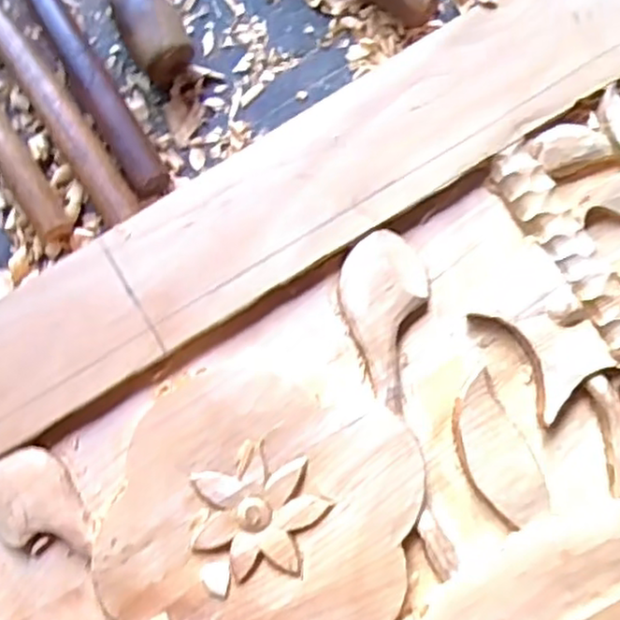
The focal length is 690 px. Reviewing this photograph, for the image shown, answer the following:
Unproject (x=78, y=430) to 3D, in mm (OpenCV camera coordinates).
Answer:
(-87, 45, 254)

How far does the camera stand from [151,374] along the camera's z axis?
0.830ft

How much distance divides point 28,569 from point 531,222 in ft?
0.730

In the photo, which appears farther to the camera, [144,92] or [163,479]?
[144,92]

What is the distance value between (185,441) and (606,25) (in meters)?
0.214

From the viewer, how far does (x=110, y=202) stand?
291 mm

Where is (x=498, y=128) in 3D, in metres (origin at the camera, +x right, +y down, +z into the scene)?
(0.068, -0.066, 0.255)

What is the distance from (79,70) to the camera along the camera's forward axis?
0.297 meters

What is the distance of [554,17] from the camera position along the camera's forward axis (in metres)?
0.258

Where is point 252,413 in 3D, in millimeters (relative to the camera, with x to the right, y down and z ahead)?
(-21, 37, 248)

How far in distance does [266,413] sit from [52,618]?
0.357ft

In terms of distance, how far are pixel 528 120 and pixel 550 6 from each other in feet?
0.143

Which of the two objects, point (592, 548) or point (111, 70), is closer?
point (592, 548)

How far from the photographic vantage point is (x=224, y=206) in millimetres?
256

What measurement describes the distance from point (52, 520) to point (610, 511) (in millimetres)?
195

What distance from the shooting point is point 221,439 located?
0.246 metres

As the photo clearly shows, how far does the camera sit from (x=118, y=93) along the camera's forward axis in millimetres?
303

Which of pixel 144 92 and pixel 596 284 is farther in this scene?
pixel 144 92

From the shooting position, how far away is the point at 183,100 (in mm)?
312

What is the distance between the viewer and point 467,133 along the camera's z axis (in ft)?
0.839

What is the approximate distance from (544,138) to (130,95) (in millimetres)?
180
